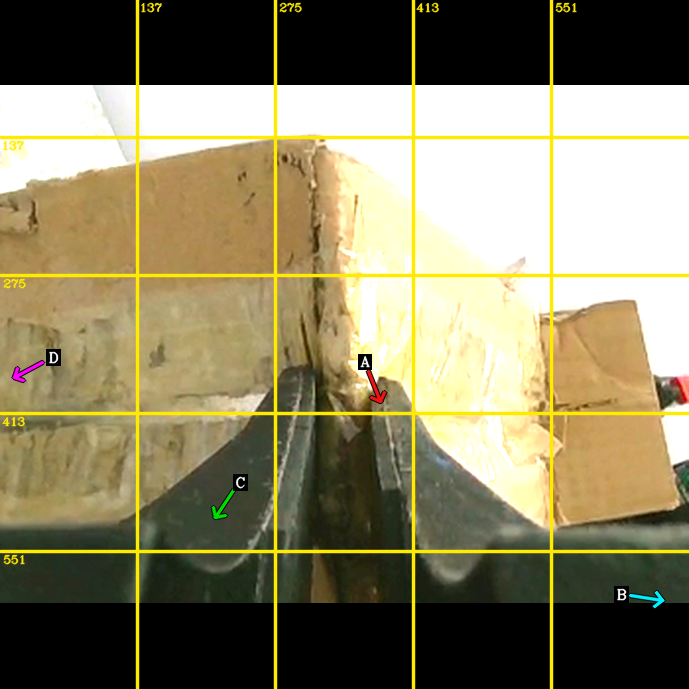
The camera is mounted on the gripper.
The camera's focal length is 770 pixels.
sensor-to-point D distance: 16.0 cm
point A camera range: 12.6 cm
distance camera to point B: 3.2 cm
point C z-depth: 8.1 cm
